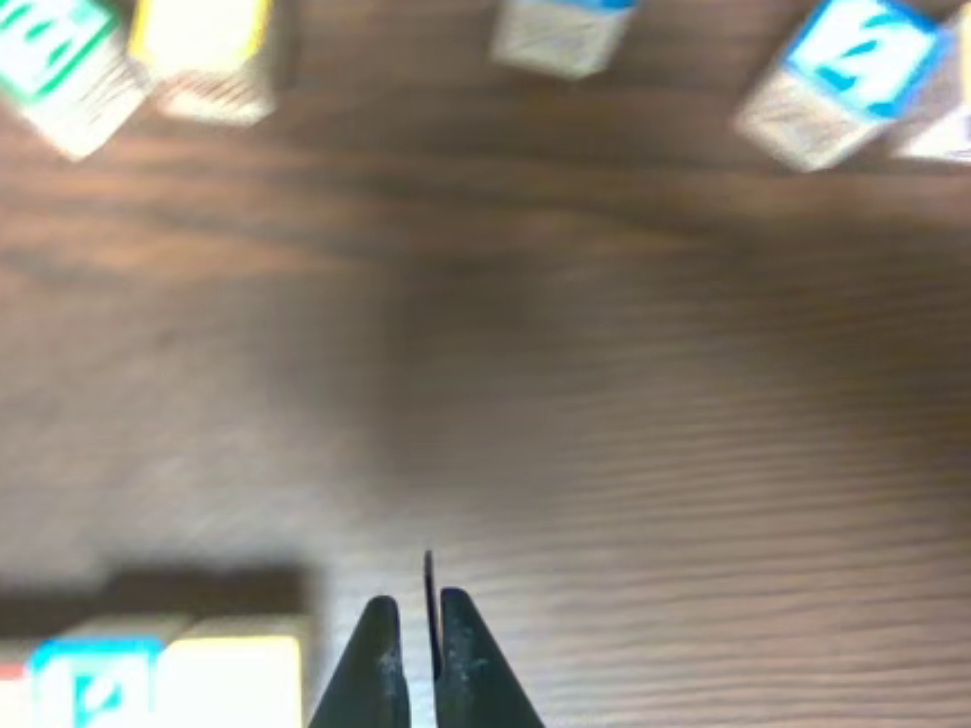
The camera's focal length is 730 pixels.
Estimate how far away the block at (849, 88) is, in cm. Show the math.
Physical span ≈ 3.3 cm
Endpoints: (790, 43), (893, 122)
Span in pixels = √((893 - 790)² + (122 - 43)²) = 130 px
Depth = focal length × physical span / span in pixels = 730 × 3.3 / 130 = 18.5 cm
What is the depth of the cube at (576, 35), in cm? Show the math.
Physical span ≈ 3.5 cm
Endpoints: (495, 35), (623, 35)
Span in pixels = 623 - 495 = 128 px
Depth = focal length × physical span / span in pixels = 730 × 3.5 / 128 = 20.0 cm
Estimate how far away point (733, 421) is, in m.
0.205
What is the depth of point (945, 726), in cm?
19.6
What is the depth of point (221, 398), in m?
0.203
